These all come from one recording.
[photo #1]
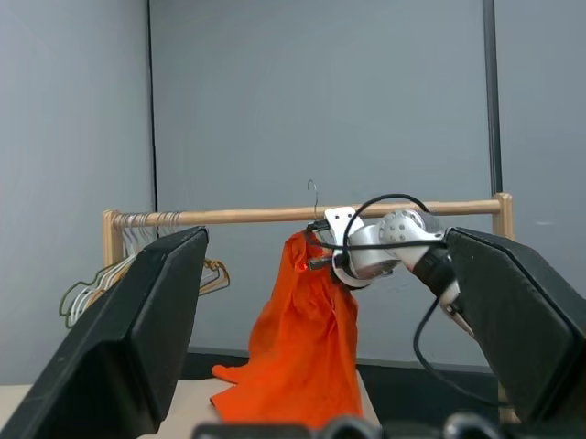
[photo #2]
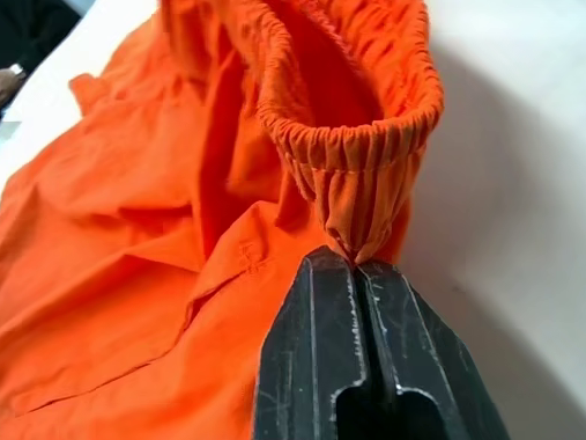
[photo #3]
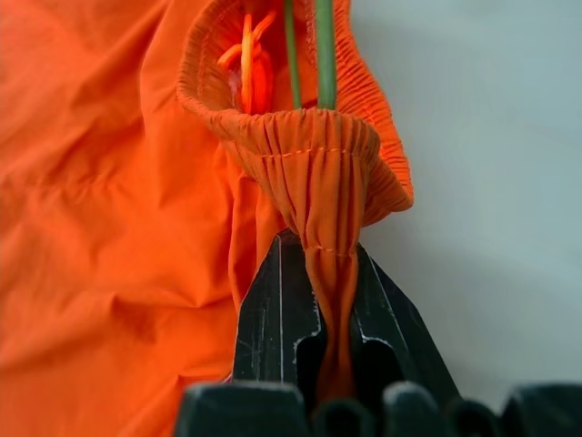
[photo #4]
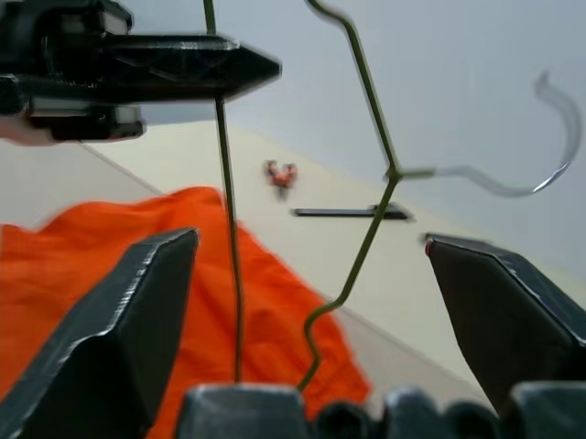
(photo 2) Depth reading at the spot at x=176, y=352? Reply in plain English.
14.5 centimetres.
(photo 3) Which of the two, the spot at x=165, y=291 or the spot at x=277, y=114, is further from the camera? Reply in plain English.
It would be the spot at x=165, y=291.
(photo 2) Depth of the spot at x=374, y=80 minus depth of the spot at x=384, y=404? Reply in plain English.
It's 4.1 centimetres deeper.
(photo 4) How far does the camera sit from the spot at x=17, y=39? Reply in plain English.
Its depth is about 13.7 centimetres.
